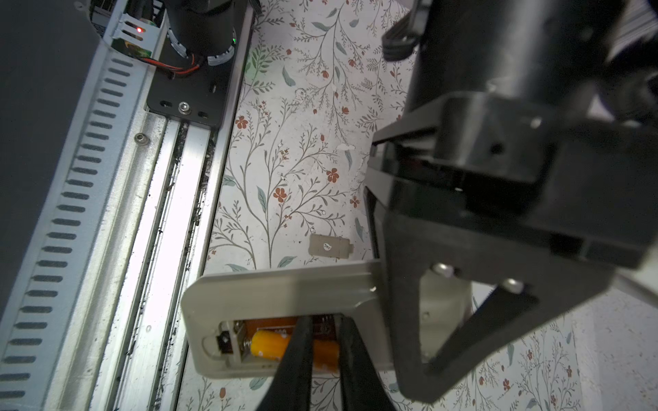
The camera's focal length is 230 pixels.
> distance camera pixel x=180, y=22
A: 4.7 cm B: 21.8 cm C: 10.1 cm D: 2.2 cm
B: 21.8 cm
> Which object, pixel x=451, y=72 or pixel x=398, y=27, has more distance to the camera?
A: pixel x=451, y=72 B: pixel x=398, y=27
B: pixel x=398, y=27
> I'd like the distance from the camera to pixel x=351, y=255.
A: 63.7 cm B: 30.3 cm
B: 30.3 cm
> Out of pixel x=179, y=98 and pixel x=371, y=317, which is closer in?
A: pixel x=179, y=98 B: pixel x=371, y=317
B: pixel x=371, y=317
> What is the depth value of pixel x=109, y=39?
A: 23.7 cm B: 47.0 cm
A: 23.7 cm
